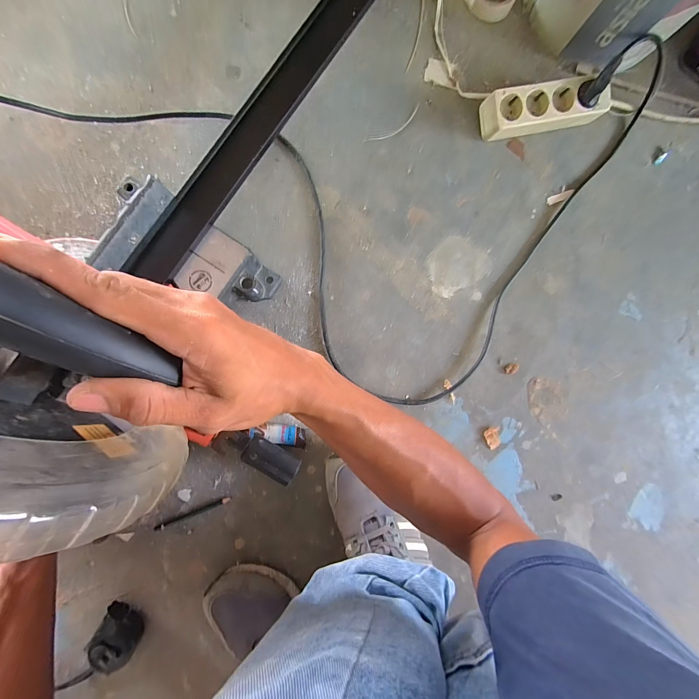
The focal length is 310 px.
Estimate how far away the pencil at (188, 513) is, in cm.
45.0
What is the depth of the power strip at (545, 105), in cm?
50.1
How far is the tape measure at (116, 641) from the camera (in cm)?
42.6
